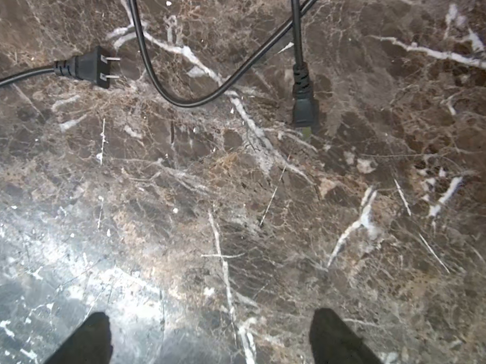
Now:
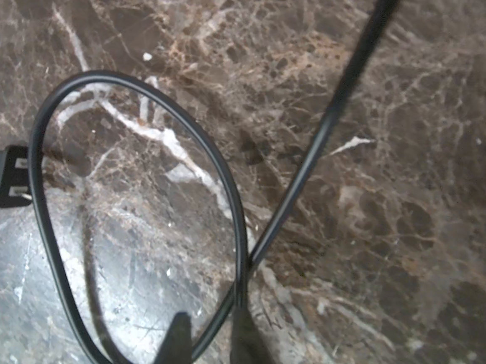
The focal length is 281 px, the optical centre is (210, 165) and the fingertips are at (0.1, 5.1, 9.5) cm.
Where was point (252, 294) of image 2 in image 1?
[243, 134]
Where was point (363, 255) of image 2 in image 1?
[298, 105]
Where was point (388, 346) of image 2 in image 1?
[314, 150]
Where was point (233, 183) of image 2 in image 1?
[227, 74]
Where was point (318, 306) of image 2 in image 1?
[278, 135]
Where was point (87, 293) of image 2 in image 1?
[146, 149]
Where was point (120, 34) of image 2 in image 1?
out of view
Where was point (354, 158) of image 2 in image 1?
[290, 53]
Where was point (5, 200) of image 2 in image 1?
[100, 81]
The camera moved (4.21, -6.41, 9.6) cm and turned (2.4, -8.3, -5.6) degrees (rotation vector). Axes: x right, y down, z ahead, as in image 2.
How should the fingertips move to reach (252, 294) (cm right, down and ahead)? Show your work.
Match in image 1: (243, 134)
Lens distortion: small, but non-square pixels can throw off triangulation
Depth ≈ 12.7 cm
Right of the camera ≈ 1.9 cm
Down from the camera ≈ 5.4 cm
Offset = (right, down, depth) − fingertips = (1.9, 5.4, 12.7) − (0.1, 5.1, 9.5) = (1.8, 0.3, 3.2) cm
Would closing now pinch that exact spot? no
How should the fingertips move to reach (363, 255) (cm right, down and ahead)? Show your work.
Match in image 1: (298, 105)
Lens distortion: small, but non-square pixels can throw off triangulation
Depth ≈ 12.2 cm
Right of the camera ≈ 6.6 cm
Down from the camera ≈ 3.6 cm
Offset = (right, down, depth) − fingertips = (6.6, 3.6, 12.2) − (0.1, 5.1, 9.5) = (6.5, -1.5, 2.7) cm
Would closing now pinch that exact spot? no
